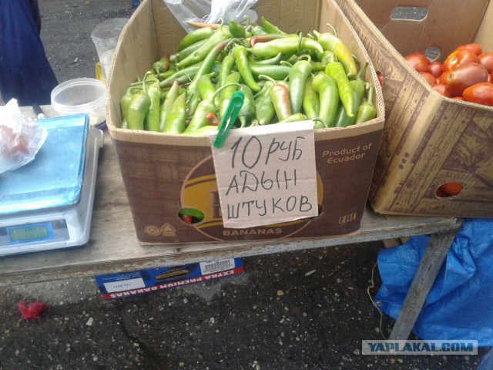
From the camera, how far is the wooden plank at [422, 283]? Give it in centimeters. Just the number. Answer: 114.4
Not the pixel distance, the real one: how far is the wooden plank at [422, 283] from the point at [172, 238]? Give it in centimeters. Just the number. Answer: 52.2
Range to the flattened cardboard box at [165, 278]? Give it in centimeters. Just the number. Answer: 139.1
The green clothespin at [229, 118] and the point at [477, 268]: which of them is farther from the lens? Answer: point at [477, 268]
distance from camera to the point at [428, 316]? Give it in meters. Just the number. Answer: 1.248
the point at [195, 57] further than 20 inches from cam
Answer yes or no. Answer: Yes.
